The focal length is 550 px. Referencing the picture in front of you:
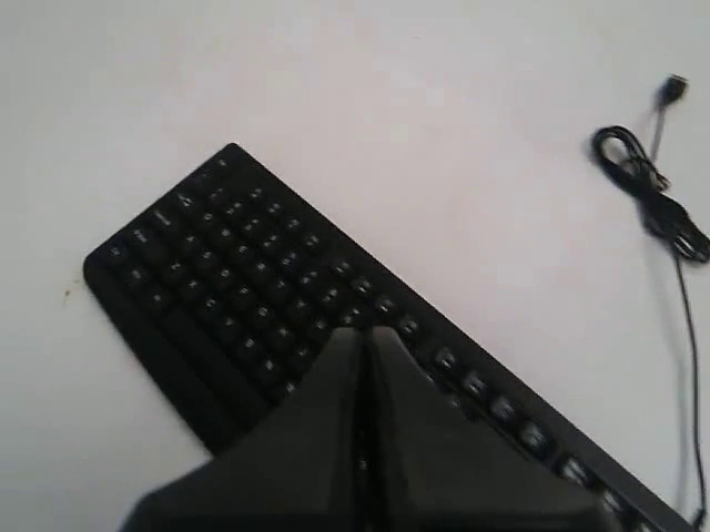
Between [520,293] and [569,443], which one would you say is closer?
[569,443]

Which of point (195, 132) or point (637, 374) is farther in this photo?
point (195, 132)

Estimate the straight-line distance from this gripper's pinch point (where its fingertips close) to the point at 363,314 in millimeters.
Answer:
210

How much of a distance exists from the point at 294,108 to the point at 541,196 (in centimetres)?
20.6

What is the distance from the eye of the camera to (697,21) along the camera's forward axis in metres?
0.462

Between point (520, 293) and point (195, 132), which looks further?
point (195, 132)

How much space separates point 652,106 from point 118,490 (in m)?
0.449

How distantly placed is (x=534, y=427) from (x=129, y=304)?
0.254m

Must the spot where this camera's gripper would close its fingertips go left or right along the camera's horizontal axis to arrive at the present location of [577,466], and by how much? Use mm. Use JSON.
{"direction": "right", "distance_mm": 110}

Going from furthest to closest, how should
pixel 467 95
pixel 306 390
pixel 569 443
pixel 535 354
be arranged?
pixel 467 95
pixel 535 354
pixel 569 443
pixel 306 390

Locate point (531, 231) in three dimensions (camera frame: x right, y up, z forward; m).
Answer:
(0.121, 0.008, 0.375)

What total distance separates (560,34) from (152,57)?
13.94 inches

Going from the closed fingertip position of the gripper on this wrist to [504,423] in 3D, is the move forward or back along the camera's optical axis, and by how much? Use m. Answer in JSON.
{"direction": "forward", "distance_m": 0.170}

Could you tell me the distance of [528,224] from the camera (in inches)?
14.86

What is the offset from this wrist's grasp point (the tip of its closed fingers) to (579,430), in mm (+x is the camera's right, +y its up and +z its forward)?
(116, -64, 167)

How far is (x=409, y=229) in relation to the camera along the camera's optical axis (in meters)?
0.383

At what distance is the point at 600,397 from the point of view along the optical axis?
0.318 meters

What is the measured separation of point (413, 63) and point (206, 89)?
0.576 feet

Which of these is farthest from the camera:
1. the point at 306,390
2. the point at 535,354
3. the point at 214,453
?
the point at 535,354

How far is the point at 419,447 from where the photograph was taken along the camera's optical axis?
0.069m

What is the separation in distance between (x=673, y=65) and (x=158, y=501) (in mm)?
501

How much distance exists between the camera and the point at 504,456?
0.067 metres

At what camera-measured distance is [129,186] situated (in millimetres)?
420

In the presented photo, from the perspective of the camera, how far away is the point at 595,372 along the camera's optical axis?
32.5 cm

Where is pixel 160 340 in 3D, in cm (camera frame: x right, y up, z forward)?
(-11.9, -6.0, 33.9)

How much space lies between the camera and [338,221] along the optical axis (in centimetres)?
39.1

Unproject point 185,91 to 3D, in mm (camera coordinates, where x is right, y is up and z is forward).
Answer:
(-143, 128, 466)
